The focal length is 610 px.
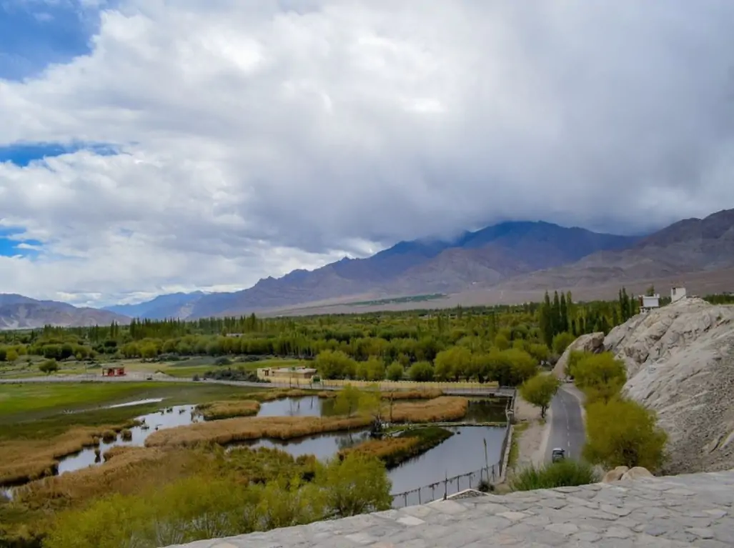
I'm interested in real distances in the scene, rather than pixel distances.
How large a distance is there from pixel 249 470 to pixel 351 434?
53.8 ft

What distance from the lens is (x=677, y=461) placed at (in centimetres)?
2670

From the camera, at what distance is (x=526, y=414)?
55219 mm

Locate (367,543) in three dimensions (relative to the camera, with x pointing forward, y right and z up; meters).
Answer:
(7.61, 0.01, -3.36)

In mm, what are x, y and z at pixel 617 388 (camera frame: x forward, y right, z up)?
(51062, 20992, -9569)

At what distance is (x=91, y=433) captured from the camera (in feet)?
169

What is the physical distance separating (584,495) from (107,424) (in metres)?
55.6

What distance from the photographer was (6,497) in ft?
111

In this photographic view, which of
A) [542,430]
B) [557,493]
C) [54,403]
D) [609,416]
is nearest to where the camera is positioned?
[557,493]

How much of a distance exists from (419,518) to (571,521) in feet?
6.82

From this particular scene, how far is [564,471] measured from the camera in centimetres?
1919

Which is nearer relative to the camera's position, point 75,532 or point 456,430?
point 75,532

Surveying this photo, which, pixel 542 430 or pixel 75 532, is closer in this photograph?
pixel 75 532

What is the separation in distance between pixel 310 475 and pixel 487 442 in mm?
15901

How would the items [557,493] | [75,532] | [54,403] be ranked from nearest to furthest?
[557,493] < [75,532] < [54,403]

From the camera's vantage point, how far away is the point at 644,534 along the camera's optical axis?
7.92 metres

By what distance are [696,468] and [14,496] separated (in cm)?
3425

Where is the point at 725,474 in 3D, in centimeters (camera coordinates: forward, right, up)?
(1295, 760, -426)

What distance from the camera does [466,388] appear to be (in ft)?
250

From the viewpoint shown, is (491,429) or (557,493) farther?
(491,429)

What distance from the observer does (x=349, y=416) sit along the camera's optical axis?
58.5 metres

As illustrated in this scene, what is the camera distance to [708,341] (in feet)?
126

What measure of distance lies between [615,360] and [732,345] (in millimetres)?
25922
